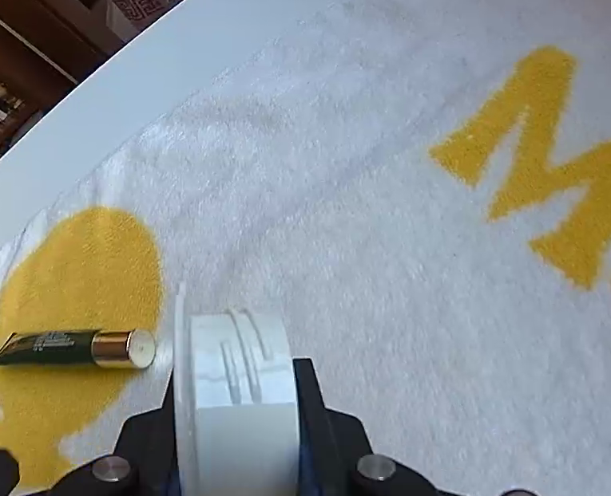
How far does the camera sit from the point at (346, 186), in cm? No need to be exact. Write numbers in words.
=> Nineteen centimetres
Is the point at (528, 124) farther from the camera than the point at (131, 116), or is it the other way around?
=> The point at (131, 116)
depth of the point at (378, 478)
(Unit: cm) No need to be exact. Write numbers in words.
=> Eight centimetres
